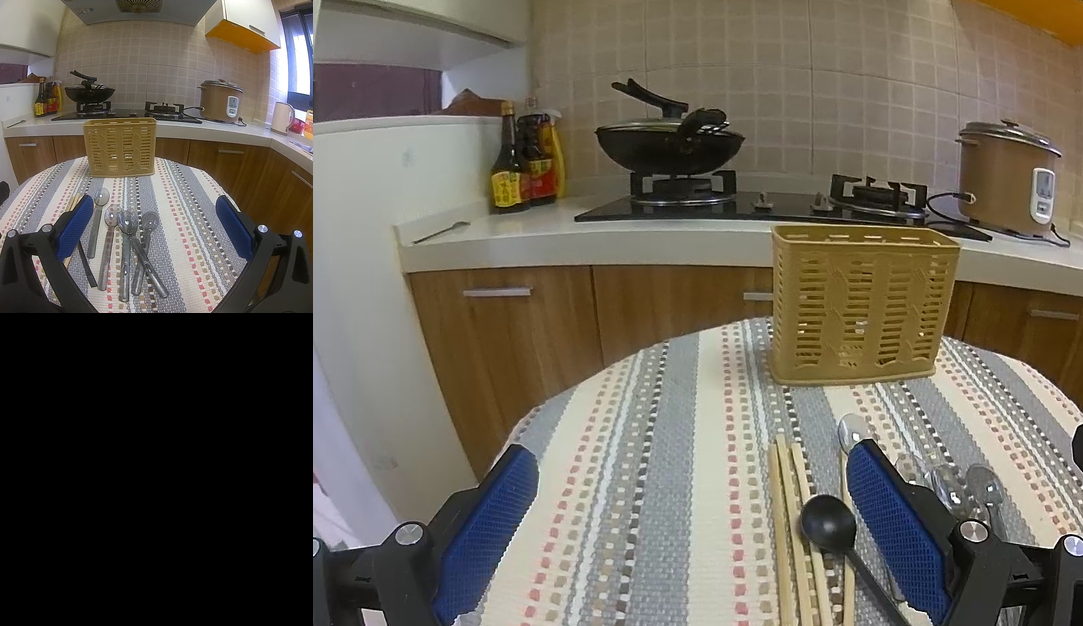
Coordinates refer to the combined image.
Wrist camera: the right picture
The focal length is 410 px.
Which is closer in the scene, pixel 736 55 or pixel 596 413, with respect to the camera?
pixel 596 413

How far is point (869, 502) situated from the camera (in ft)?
0.307

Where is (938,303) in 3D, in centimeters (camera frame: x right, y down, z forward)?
(23.8, -1.2, 35.6)

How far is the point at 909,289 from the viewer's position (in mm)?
346

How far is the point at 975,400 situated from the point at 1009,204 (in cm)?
62.2

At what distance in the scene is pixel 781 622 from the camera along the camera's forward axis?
0.570ft

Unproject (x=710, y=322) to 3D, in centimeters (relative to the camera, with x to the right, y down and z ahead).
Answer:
(1.7, 1.5, 60.9)

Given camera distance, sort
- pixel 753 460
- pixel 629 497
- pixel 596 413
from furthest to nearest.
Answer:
pixel 596 413, pixel 753 460, pixel 629 497

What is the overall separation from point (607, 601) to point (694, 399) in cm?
21.3

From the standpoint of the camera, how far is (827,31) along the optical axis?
34.63 inches

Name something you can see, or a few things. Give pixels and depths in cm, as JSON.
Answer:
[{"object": "striped woven cloth", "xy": [640, 536], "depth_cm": 23.7}, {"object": "tan slotted utensil basket", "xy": [863, 306], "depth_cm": 35.5}, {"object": "wok", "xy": [671, 146], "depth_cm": 68.8}, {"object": "black spoon", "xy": [828, 526], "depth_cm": 21.4}]

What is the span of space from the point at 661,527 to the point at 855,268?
26.0 cm

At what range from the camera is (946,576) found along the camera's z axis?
0.056 meters

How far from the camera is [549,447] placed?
12.45 inches

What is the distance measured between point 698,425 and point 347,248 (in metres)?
0.626

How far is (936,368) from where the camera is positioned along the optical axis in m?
0.399

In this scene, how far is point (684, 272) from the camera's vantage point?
1.910 ft

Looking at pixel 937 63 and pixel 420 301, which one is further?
pixel 937 63
